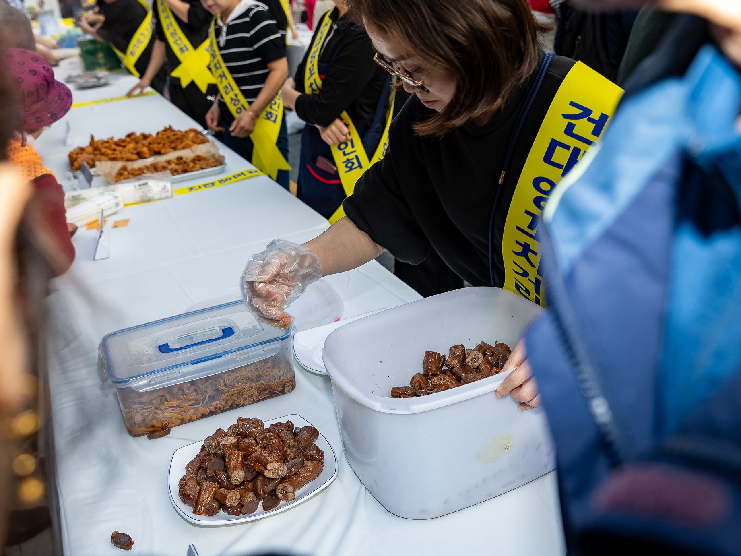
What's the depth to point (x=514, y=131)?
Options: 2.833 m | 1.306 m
1.306 m
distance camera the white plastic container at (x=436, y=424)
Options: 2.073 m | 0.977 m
0.977 m
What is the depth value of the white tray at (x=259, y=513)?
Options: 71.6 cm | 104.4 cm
104.4 cm
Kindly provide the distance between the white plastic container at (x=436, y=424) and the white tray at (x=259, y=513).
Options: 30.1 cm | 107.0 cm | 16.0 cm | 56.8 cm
30.1 cm
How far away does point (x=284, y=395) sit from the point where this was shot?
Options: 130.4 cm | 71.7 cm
130.4 cm
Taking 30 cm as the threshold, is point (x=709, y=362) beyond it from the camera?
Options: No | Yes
Yes
